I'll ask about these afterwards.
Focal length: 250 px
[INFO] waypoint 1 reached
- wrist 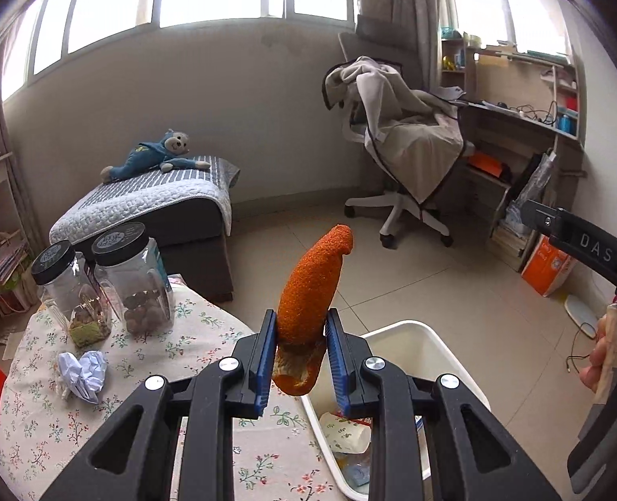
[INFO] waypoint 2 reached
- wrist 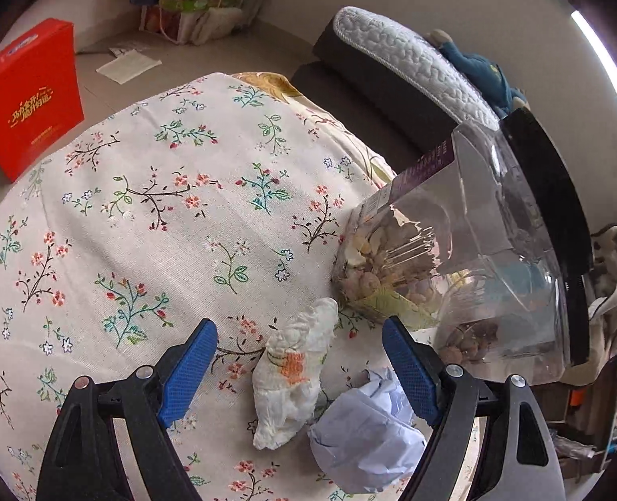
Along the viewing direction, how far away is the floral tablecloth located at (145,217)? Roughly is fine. 13 cm
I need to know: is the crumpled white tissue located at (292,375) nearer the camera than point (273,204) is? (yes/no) yes
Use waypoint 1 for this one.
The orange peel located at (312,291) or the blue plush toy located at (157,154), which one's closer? the orange peel
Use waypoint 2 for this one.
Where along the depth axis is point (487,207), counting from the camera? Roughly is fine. 8 cm
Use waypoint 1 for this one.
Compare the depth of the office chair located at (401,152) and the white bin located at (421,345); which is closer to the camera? the white bin
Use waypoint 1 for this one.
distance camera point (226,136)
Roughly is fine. 101 cm
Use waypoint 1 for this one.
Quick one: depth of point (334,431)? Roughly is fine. 32 cm
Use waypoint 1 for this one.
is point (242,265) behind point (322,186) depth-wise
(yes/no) no
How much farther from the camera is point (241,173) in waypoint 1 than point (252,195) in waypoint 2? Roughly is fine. 96 cm
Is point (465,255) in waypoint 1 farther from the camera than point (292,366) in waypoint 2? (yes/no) yes
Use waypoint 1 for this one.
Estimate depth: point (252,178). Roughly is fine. 116 cm
